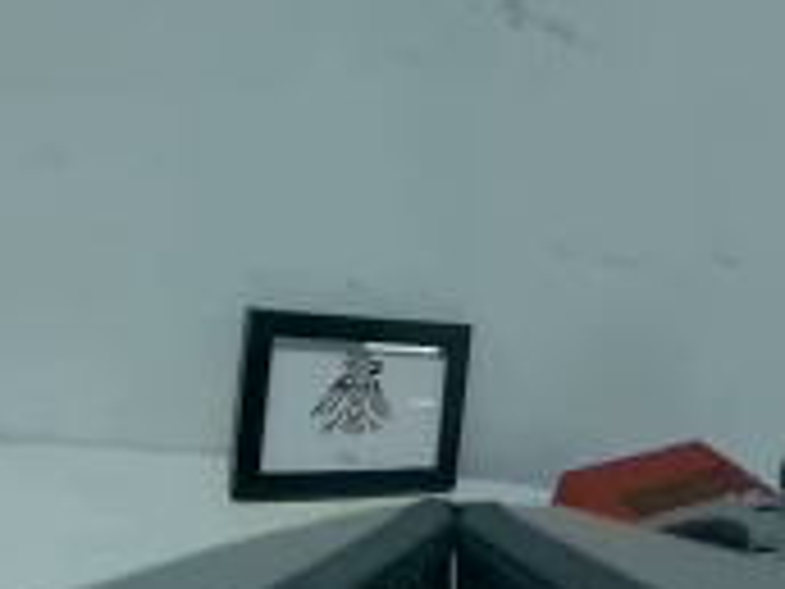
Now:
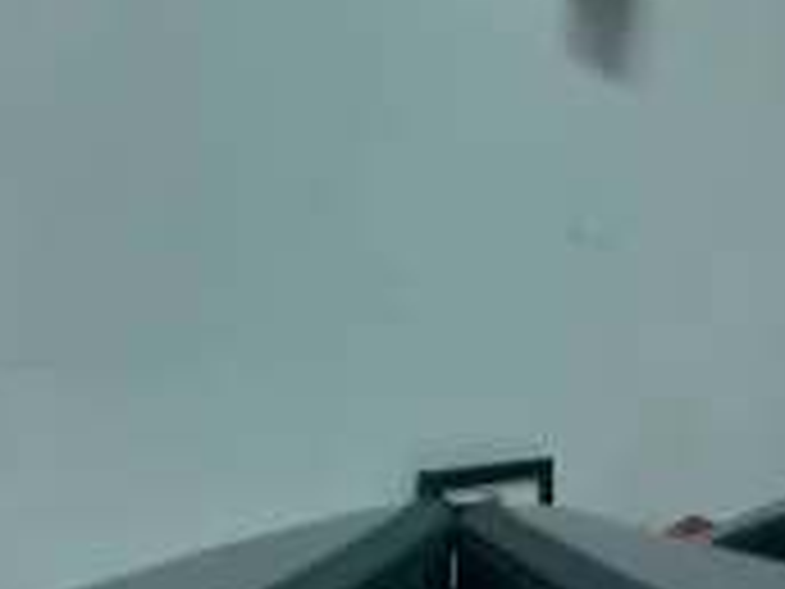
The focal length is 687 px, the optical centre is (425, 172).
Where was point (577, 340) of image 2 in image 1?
[516, 166]
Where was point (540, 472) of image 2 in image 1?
[450, 342]
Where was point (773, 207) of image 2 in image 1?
out of view
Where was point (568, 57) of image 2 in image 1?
out of view
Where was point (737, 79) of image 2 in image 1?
out of view
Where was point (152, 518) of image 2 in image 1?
out of view
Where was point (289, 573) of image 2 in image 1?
on the gripper
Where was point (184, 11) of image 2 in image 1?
out of view
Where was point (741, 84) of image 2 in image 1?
out of view
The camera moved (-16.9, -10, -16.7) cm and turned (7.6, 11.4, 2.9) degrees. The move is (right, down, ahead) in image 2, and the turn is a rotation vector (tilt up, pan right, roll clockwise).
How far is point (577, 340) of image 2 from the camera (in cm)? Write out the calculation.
Match in image 1: (516, 166)
Lens distortion: small
Corrected for the turn = (516, 166) rotated by (-7.6, -11.4, -2.9) degrees = (381, 256)
Parallax in x = 381 - 577 = -196 px
Pixels from centre = 381 - 425 = -44 px
Depth = (focal length * move right - pixels from centre * move ahead) / parallax = (687 * (-16.9) - (-44) * (-16.7)) / (-196) = (-11610.3 - 734.8) / (-196) = -12345.1 / (-196) = 63.0 cm
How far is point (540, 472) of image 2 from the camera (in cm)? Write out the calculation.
Match in image 1: (450, 342)
Lens distortion: too large to triangulate
Estimated depth: about 59.0 cm
